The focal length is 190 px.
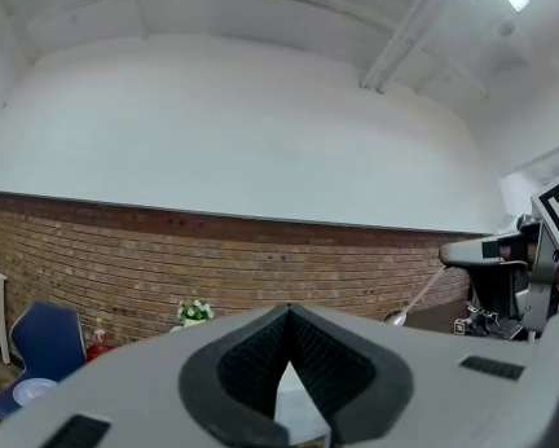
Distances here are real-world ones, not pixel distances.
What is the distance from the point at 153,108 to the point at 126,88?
365mm

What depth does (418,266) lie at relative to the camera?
140.9cm

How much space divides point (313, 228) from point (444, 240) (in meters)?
1.358

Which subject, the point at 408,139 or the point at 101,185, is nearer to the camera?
the point at 101,185

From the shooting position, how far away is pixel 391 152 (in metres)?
1.397

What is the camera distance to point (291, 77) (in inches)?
52.39

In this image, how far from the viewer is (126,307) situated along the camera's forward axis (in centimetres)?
97.0

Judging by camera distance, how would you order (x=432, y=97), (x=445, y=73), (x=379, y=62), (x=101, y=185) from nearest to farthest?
(x=101, y=185) < (x=379, y=62) < (x=445, y=73) < (x=432, y=97)

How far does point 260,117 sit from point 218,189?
23.16 inches

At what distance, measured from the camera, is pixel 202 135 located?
110.3 centimetres

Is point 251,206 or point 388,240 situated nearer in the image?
point 251,206

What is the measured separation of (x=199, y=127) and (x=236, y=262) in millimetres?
877

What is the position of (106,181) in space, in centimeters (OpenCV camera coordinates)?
(-104.3, -23.7, 94.0)

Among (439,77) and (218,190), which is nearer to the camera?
(218,190)

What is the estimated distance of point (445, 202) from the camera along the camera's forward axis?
1.445m

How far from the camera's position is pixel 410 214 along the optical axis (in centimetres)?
132.2

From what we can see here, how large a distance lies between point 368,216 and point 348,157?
0.442m

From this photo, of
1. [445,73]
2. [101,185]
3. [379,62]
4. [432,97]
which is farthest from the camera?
[432,97]

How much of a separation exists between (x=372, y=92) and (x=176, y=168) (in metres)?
1.793

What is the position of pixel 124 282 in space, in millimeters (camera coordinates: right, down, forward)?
(-936, 371, 996)

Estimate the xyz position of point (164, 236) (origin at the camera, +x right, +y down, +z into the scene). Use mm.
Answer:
(-696, 82, 1097)

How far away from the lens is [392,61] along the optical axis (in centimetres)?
119.9

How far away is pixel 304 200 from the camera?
116.2cm
